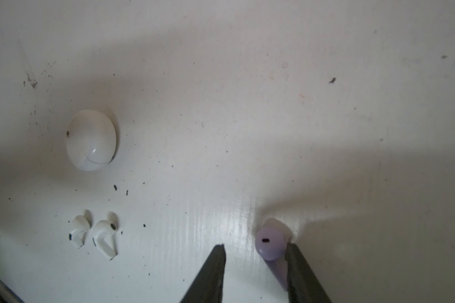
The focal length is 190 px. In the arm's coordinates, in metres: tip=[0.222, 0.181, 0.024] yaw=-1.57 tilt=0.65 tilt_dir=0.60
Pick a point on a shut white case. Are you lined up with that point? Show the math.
Shut white case: pixel (92, 140)
Going straight down, the gripper lands at: (260, 245)
Offset right in the image: about -0.138 m
Offset up in the image: about 0.060 m
Image right, in the arm's axes = (cos(yaw), sin(yaw)) = (cos(-1.57), sin(-1.57)) = (0.001, -1.000)
Image up, in the arm's axes = (-sin(yaw), cos(yaw)) = (1.000, 0.001)
Move = offset right * image right + offset up * image up = -0.138 * (0.001, -1.000) + 0.060 * (1.000, 0.001) = (0.060, 0.138) m
Target = tip + move = (0.222, 0.181) + (0.060, 0.138) = (0.282, 0.319) m
Distance to move = sqrt(0.060^2 + 0.138^2) = 0.150 m
Lined up (within 0.02 m)? 0.150 >= 0.02, so no
